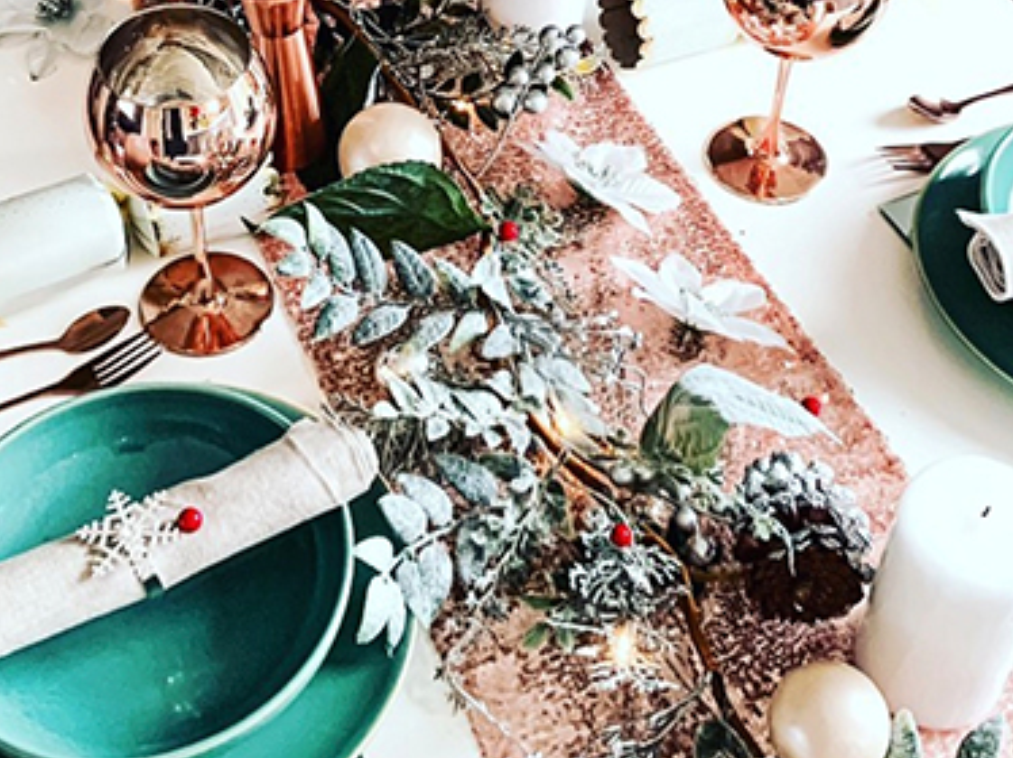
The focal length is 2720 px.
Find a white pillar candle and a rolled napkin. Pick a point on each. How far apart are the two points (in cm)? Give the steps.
White pillar candle: at (954, 591), depth ~ 112.1 cm
Rolled napkin: at (171, 556), depth ~ 119.1 cm
Gap in the image plane ~ 33.0 cm
Depth gap = 119.1 - 112.1 = 7.0 cm
Distance = sqrt(gap in the image plane**2 + depth gap**2) = sqrt(33.0**2 + 7.0**2) = 33.7 cm
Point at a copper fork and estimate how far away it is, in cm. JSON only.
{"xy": [71, 383], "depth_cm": 131.4}
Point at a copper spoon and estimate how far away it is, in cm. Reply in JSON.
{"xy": [66, 342], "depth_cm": 133.4}
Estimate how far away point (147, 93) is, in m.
1.244
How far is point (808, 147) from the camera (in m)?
1.449
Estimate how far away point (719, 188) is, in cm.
142.7
